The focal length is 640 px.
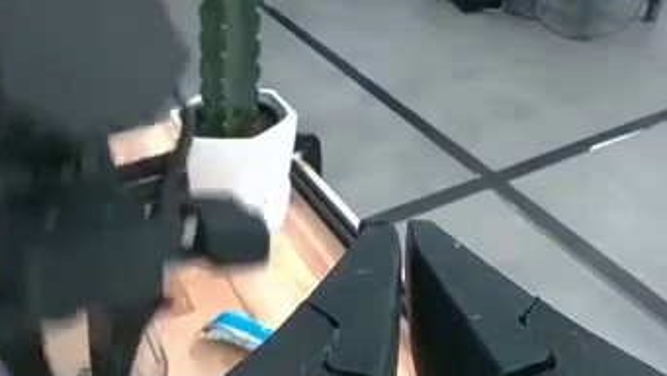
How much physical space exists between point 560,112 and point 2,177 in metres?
2.713

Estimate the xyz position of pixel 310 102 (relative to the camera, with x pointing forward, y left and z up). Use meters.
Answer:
(2.756, 0.100, 0.372)

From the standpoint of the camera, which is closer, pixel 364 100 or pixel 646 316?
pixel 646 316

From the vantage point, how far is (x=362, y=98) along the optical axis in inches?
109.99

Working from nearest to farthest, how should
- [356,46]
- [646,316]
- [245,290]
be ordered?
[245,290] → [646,316] → [356,46]

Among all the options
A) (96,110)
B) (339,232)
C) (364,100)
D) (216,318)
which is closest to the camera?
(96,110)

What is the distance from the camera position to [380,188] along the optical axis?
2.264m

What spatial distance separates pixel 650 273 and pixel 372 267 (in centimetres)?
210.0

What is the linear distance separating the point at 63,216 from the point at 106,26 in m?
0.082

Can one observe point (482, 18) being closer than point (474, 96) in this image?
No

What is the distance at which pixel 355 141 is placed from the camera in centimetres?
251.2

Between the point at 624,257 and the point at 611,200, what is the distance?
0.294 metres

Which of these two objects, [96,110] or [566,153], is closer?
[96,110]

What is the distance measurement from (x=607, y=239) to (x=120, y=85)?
209.1cm

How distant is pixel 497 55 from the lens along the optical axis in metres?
3.164

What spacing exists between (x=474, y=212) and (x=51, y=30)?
2.047m

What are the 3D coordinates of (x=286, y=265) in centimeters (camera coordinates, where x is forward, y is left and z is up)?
(73.9, 5.3, -8.7)

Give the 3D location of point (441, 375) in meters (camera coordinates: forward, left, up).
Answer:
(0.086, -0.014, -0.025)

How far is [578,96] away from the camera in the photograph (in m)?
2.826

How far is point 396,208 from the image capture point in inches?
85.85

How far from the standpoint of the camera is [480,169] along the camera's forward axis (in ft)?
7.758

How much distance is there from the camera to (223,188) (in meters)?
0.724

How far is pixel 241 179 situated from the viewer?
716 mm
